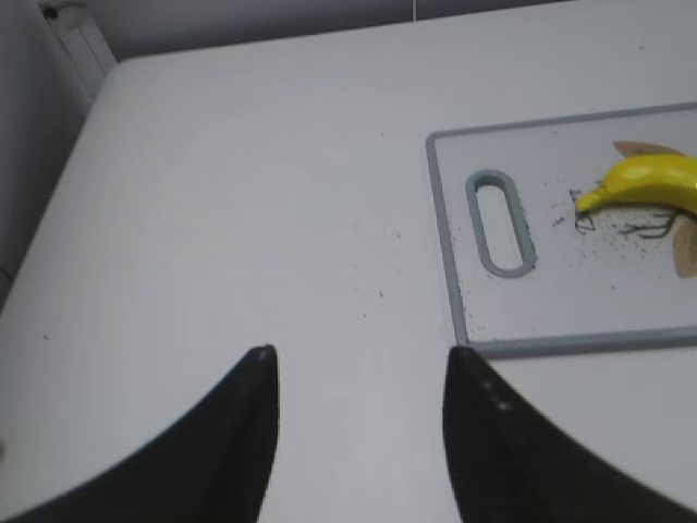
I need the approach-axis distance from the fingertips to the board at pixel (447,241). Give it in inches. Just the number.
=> 11.8
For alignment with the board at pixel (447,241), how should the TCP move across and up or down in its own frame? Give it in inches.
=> right 2.8 / down 2.9
